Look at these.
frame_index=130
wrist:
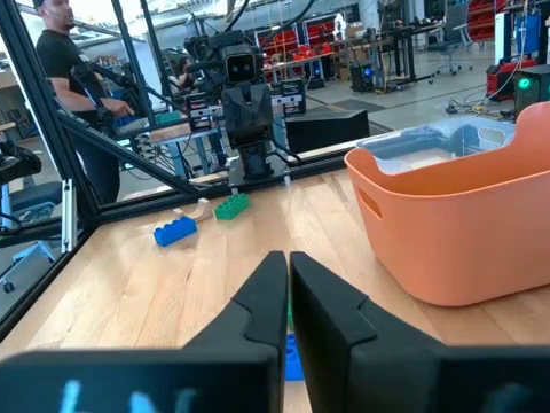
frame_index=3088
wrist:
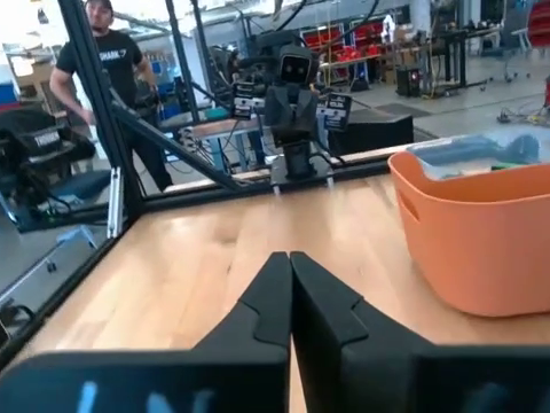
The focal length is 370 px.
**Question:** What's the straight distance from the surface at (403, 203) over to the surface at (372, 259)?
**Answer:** 8.6 cm

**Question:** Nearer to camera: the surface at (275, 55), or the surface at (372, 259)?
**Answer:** the surface at (372, 259)

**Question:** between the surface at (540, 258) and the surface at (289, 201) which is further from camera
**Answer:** the surface at (289, 201)

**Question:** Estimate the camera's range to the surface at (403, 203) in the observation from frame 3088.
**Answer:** 39.9 cm

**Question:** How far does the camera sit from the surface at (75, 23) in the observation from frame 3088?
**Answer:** 64.1 cm

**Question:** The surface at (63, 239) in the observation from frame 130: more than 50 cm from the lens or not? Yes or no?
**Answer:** yes

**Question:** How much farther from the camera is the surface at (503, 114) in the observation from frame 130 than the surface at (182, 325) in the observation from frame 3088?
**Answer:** 319.0 cm

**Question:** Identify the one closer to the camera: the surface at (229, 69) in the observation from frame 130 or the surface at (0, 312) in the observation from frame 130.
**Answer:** the surface at (0, 312) in the observation from frame 130

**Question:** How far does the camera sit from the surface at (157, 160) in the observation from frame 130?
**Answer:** 201.9 cm

